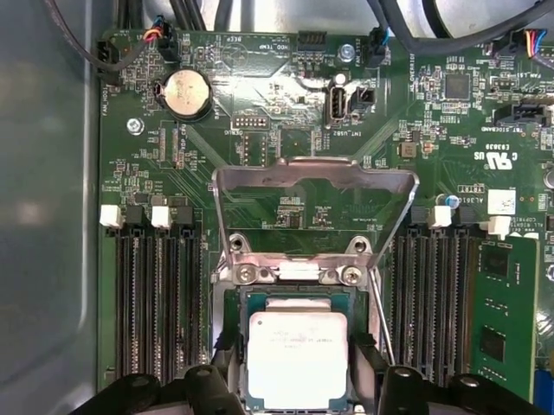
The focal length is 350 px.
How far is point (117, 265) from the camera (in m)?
0.152
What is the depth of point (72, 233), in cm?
13.9
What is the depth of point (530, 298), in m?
0.125
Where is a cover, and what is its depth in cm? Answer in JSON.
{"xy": [316, 170], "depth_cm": 9.6}
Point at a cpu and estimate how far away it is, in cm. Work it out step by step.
Position in the image: (299, 359)
Opposite edges: (247, 360), (347, 360)
Size in pixels = 347 - 247 = 100 px
Physical size ≈ 4.5 cm
Depth = focal length × physical size / size in pixels = 350 × 4.5 / 100 = 15.8 cm
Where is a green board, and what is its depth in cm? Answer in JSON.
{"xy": [286, 96], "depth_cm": 15.5}
